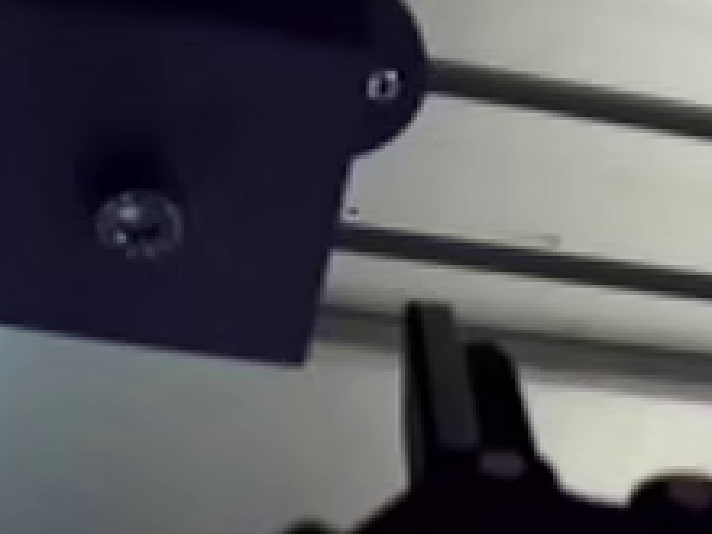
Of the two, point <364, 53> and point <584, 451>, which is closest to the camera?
point <364, 53>
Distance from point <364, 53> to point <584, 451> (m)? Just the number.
0.183
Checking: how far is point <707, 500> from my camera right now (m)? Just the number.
0.122
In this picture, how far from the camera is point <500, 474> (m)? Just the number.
0.126
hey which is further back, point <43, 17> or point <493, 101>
point <493, 101>
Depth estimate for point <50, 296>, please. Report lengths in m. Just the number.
0.243
